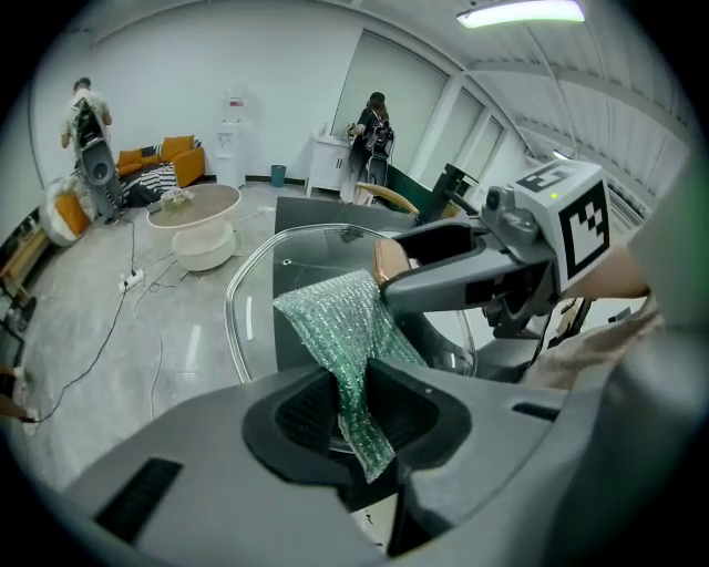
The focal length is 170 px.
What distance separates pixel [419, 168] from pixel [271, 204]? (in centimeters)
265.7 cm
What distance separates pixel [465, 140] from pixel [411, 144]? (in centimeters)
130.1 cm
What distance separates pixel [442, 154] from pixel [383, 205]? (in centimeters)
169.5 cm
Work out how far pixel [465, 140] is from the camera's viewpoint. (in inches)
93.4 in
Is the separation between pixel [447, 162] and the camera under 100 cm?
nope
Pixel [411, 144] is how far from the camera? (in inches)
94.0 in
